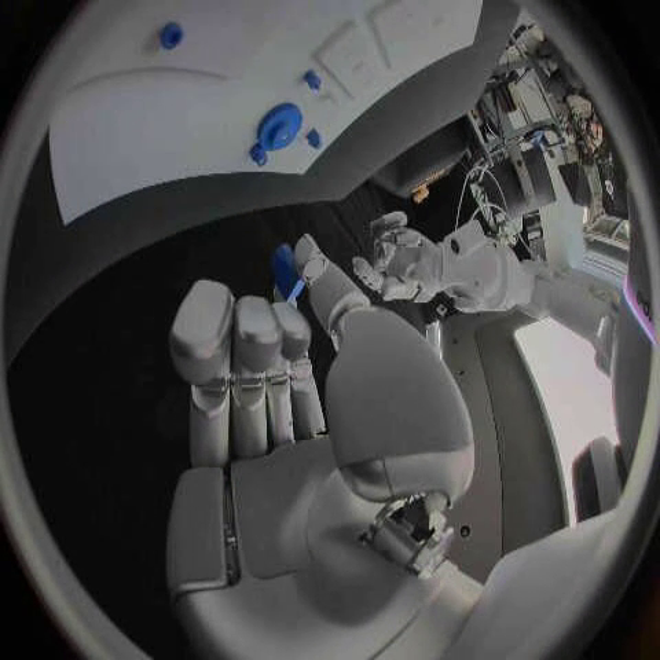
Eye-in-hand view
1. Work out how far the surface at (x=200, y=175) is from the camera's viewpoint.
6.5 inches
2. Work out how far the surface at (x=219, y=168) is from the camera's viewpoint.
7.0 inches
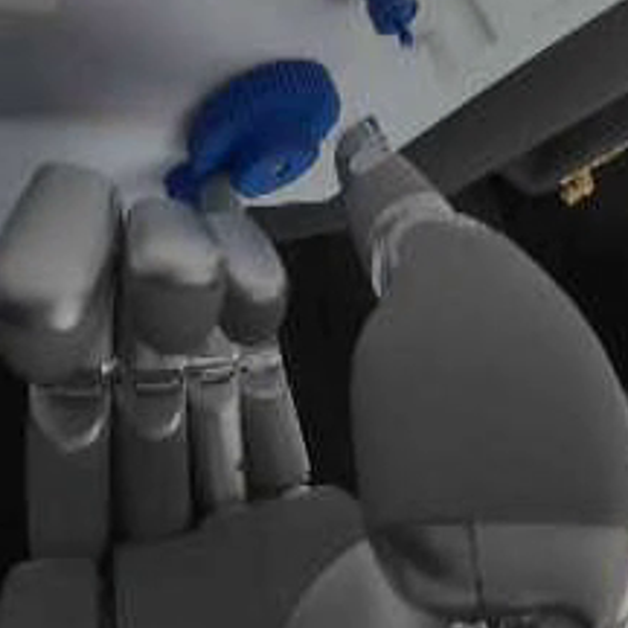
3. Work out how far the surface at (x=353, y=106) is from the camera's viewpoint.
6.6 inches
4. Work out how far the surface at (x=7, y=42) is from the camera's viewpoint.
2.4 inches
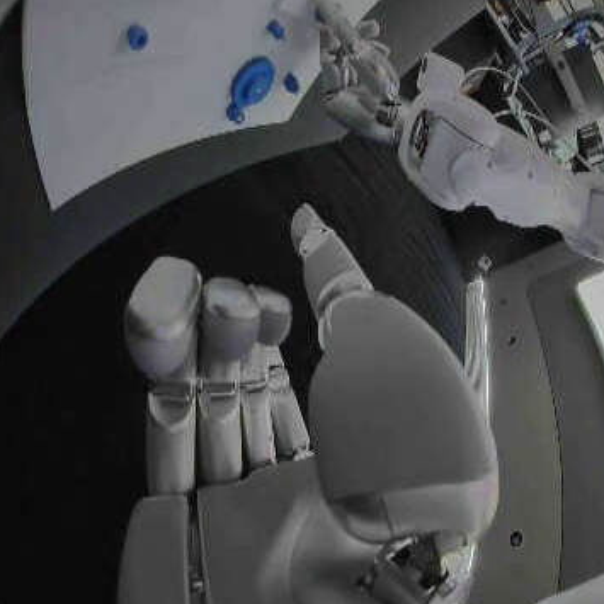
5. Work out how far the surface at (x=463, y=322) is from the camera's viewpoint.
79.0 inches
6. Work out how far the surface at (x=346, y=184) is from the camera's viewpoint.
50.8 inches
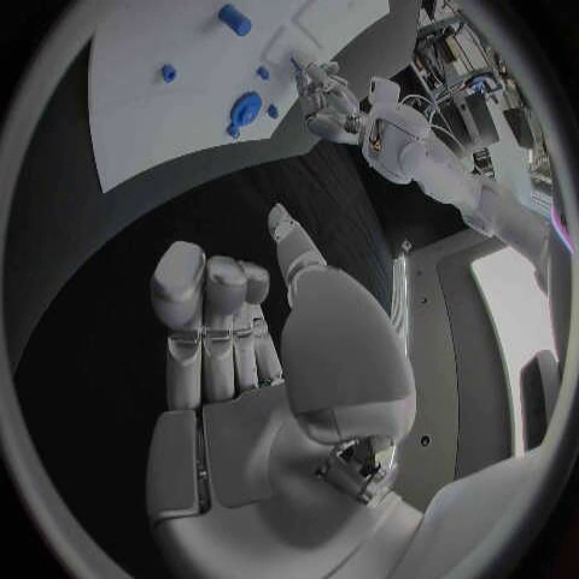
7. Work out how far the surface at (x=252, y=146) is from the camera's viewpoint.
14.0 inches
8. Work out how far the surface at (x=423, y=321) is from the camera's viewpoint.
56.9 inches
